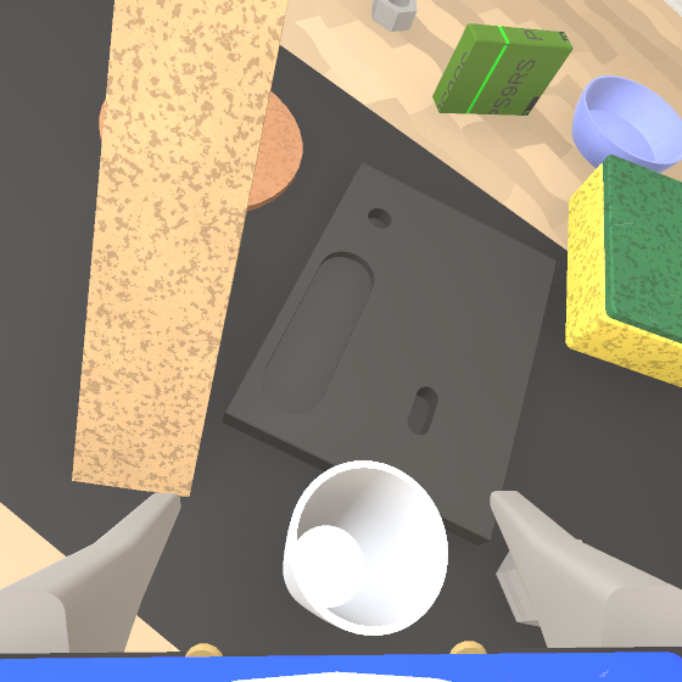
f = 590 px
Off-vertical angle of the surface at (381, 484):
8 degrees
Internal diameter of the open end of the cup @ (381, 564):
43 mm
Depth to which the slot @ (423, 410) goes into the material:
10 mm
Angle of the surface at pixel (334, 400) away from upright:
90 degrees
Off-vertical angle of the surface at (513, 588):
0 degrees
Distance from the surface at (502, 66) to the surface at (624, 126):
118 mm
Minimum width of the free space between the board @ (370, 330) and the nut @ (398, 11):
133 mm
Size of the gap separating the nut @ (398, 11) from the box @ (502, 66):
59 mm
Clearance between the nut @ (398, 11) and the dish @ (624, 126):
117 mm
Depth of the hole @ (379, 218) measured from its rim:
8 mm
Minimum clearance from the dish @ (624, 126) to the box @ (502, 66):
25 mm
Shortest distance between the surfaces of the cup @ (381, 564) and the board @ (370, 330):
17 mm
